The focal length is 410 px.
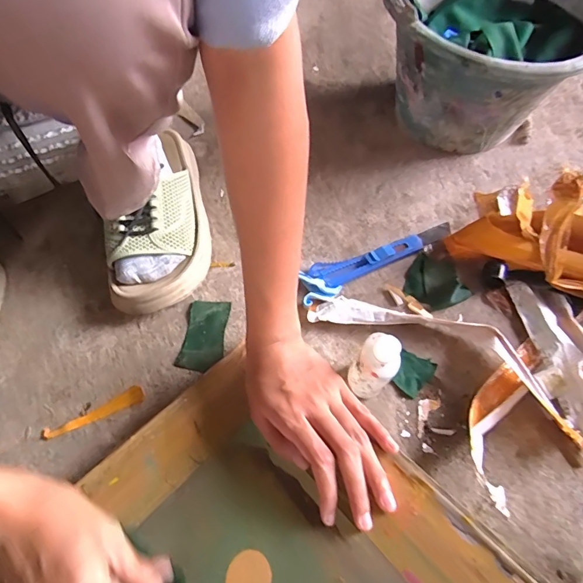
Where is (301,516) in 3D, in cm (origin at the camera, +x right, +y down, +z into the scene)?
(0.7, 15.8, 29.0)

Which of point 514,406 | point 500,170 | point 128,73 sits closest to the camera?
point 128,73

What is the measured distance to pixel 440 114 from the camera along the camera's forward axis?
0.497m

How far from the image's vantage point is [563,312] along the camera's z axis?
0.426 metres

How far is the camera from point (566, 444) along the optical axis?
1.249 ft

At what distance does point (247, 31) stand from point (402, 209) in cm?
35.1

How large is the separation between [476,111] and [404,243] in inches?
6.71

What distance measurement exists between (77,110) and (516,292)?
1.436 ft

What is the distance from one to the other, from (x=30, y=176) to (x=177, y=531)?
428 mm

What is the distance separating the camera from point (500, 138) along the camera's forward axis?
0.517 m

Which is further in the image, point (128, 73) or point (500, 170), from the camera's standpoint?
point (500, 170)

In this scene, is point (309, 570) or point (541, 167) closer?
point (309, 570)

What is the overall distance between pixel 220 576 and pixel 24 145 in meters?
0.465

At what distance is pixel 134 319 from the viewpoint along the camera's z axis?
433 mm

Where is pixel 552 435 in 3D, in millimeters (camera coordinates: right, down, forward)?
(244, 135, 386)

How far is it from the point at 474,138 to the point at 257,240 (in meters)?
0.368

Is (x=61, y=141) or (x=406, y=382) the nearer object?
(x=406, y=382)

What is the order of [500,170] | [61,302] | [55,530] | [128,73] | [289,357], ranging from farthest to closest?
1. [500,170]
2. [61,302]
3. [289,357]
4. [55,530]
5. [128,73]

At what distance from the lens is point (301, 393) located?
0.313m

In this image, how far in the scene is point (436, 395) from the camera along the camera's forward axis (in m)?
0.414

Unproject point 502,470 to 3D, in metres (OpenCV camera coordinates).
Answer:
(0.193, 0.163, 0.377)

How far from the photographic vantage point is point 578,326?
0.414 meters

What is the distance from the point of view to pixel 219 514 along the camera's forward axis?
0.305 meters
